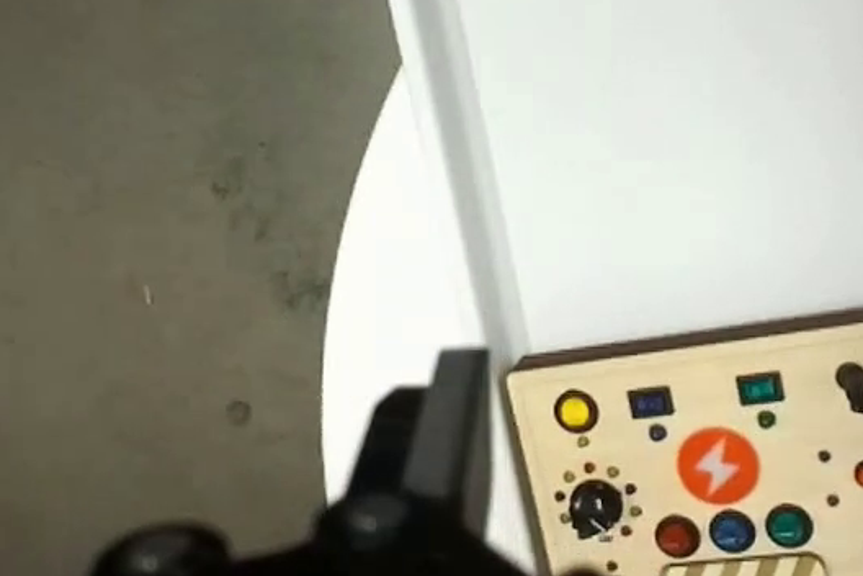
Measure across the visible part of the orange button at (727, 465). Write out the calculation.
True size ≈ 4.0 cm
Opposite edges: (677, 465), (759, 465)
Size in pixels = 759 − 677 = 82 px
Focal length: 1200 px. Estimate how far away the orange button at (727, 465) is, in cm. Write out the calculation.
Distance = focal length × true size ÷ size in pixels = 1200 × 4.0 ÷ 82 = 58.5 cm
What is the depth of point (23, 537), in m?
1.848
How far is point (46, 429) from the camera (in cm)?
178.9
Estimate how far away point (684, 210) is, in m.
0.594
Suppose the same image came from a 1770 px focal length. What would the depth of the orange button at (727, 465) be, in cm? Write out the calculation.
Distance = focal length × true size ÷ size in pixels = 1770 × 4.0 ÷ 82 = 86.3 cm
